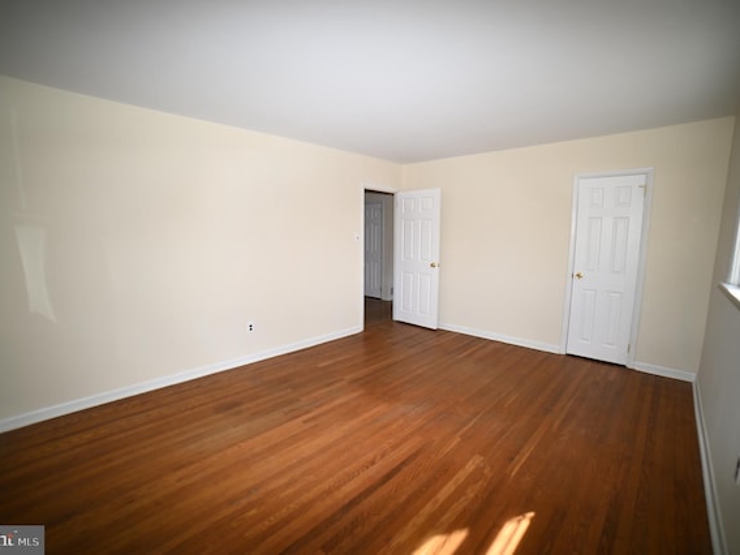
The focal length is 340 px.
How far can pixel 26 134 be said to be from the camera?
2.47 meters

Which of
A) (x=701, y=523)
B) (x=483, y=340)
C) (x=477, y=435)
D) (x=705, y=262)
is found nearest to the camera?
(x=701, y=523)

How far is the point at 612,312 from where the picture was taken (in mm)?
3807

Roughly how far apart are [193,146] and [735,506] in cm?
431

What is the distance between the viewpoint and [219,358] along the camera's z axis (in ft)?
11.9

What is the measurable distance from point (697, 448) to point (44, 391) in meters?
4.77

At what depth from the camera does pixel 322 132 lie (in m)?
3.67

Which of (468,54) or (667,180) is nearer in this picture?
(468,54)

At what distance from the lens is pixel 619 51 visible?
6.43ft

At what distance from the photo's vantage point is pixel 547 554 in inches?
61.7

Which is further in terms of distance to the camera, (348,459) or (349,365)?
(349,365)

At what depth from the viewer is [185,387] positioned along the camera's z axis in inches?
128

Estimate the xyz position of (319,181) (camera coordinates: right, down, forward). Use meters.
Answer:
(-0.63, -1.21, 4.36)

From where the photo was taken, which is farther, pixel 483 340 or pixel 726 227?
pixel 483 340

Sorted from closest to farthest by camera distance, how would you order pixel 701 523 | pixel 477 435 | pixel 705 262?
pixel 701 523
pixel 477 435
pixel 705 262

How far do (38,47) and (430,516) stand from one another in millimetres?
3402

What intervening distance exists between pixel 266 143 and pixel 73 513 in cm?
336

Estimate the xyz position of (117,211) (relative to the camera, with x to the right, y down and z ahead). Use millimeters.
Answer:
(-2103, -548, 2882)

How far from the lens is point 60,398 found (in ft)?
8.97

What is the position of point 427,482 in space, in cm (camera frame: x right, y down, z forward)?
(34, 121, 202)

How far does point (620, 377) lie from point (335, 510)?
3246mm

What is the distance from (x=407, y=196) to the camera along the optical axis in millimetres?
5350

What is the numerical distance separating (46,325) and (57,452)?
37.7 inches
